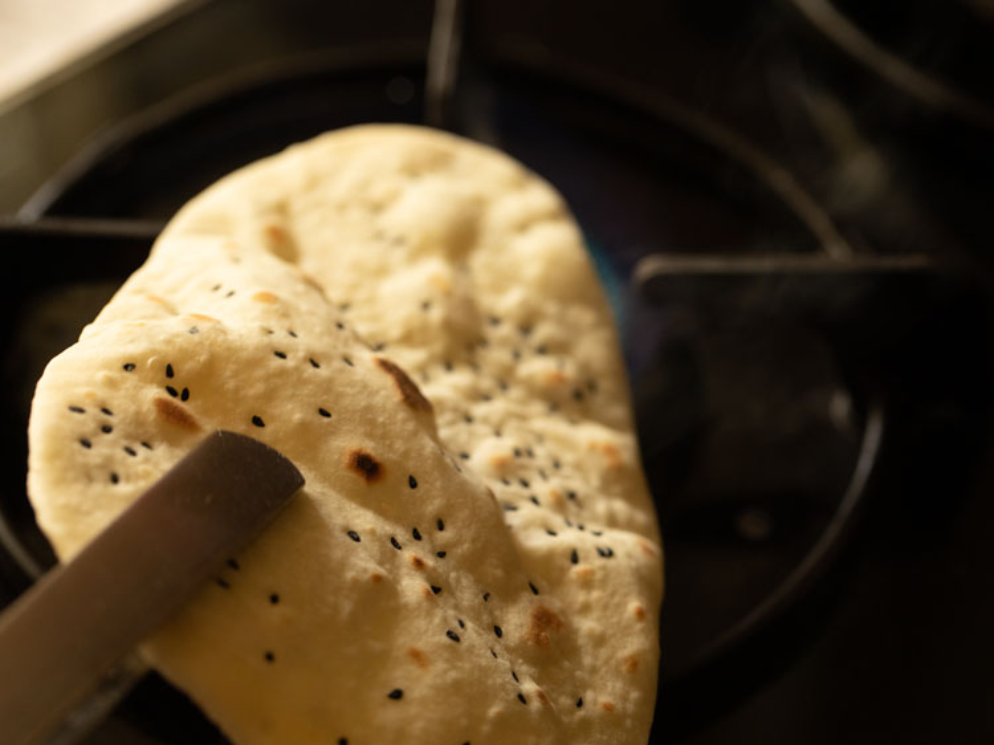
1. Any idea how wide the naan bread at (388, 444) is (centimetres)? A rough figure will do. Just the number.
16
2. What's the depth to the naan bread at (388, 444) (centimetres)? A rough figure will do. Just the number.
34
